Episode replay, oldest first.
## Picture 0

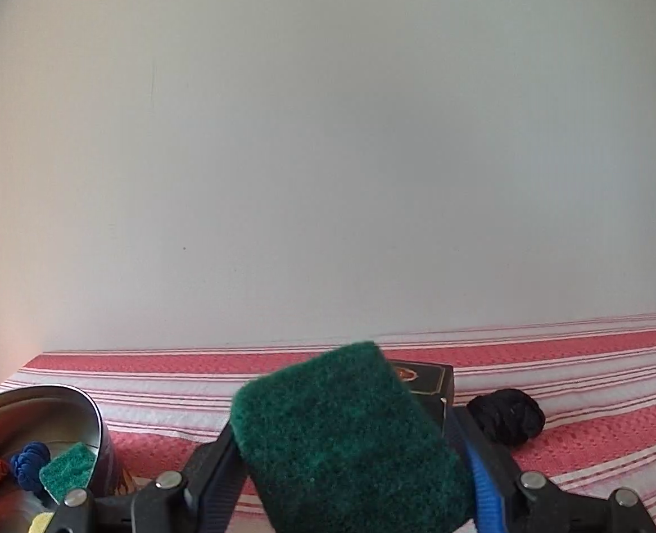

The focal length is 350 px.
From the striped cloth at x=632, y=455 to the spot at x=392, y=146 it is 39.0 cm.
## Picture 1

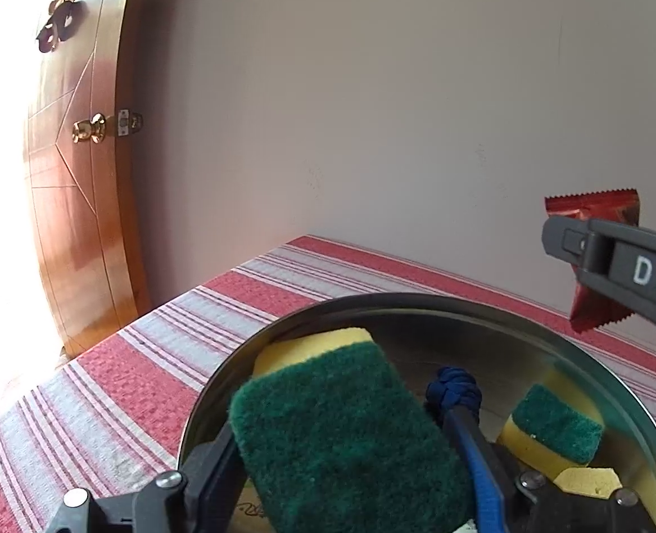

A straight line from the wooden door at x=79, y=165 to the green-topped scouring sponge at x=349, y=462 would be 86.1 cm long.
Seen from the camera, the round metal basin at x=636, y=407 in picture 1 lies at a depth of 13.4 cm.
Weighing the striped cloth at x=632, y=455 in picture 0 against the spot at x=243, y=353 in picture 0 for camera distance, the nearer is the striped cloth at x=632, y=455 in picture 0.
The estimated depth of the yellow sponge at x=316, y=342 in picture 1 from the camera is 18.3 cm.
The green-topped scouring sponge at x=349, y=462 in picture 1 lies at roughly 7.7 cm from the camera.
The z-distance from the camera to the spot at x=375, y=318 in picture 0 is 42.6 cm.
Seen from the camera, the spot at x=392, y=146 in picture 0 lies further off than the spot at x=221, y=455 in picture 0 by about 30.1 cm.
